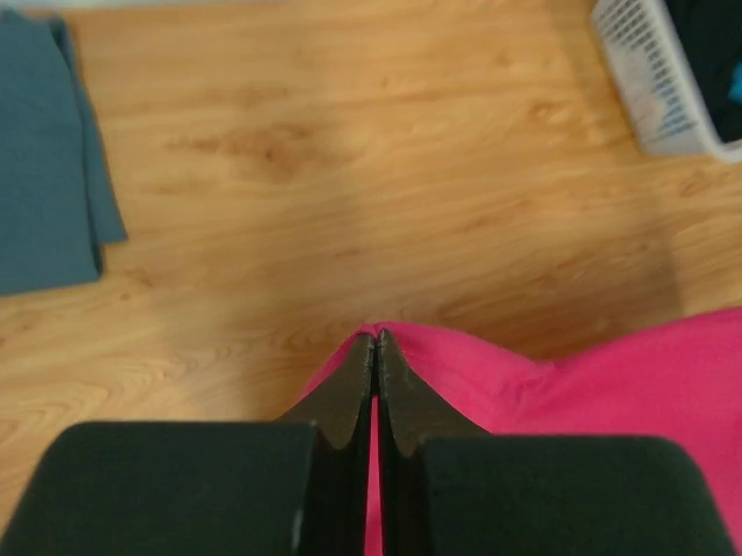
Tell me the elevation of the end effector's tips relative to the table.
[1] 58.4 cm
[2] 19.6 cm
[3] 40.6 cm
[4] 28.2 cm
[4]
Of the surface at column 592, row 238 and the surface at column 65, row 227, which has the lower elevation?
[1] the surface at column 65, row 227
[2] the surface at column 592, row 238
[2]
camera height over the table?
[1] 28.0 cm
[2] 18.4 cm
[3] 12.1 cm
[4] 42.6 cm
[4]
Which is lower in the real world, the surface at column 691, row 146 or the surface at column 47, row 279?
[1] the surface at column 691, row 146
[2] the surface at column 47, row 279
[2]
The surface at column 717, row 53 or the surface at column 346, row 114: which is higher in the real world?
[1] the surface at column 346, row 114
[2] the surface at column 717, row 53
[2]
